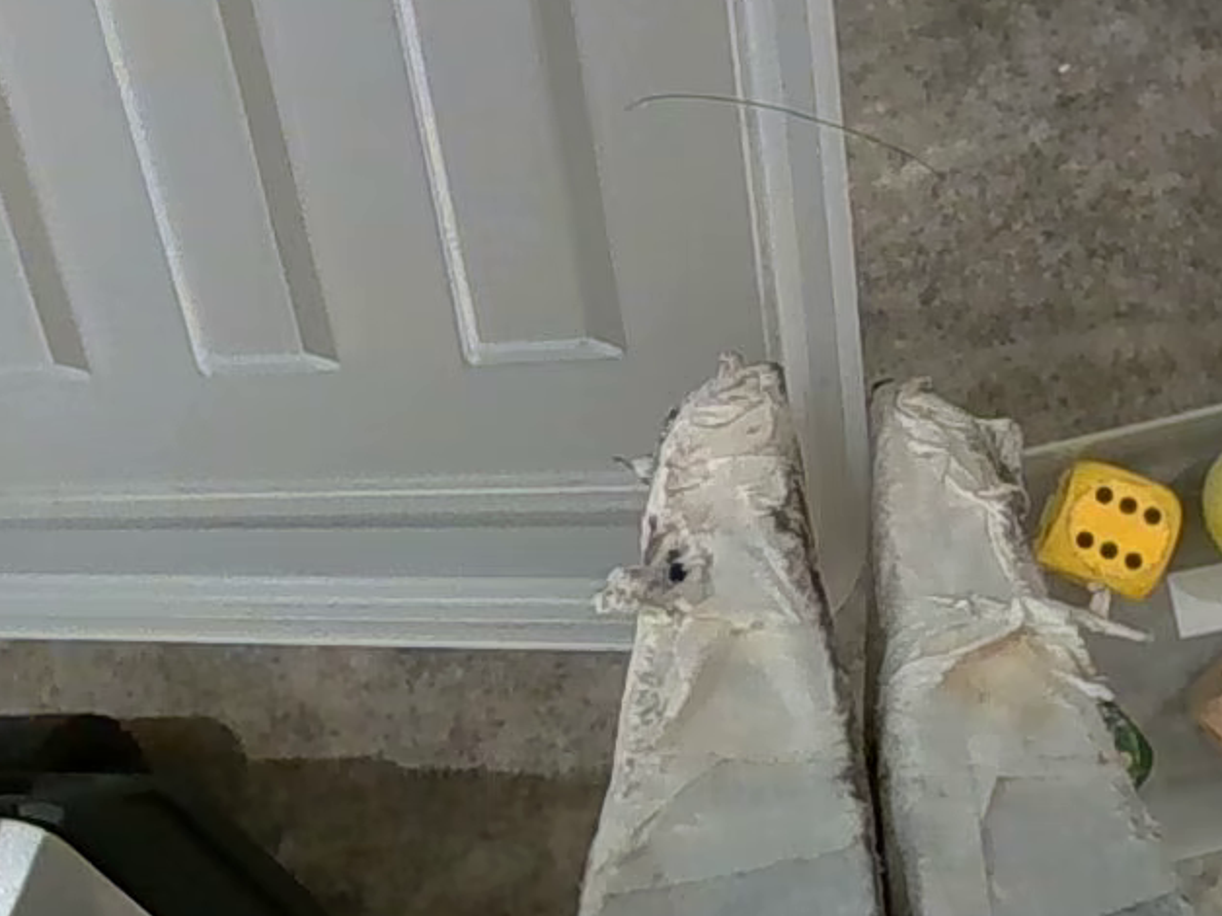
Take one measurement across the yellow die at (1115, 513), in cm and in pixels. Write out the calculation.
Real size ≈ 5.2 cm
Edges: (1091, 583), (1130, 473)
Size in pixels = √((1130 - 1091)² + (583 - 473)²) = 117 px
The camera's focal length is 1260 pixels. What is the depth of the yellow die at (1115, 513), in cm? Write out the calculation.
Depth = focal length · real size / size in pixels = 1260 · 5.2 / 117 = 56.0 cm
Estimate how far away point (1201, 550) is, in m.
0.597
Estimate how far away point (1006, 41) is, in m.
0.624
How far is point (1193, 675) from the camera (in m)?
0.598
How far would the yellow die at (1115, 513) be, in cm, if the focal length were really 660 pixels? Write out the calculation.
Depth = focal length · real size / size in pixels = 660 · 5.2 / 117 = 29.3 cm
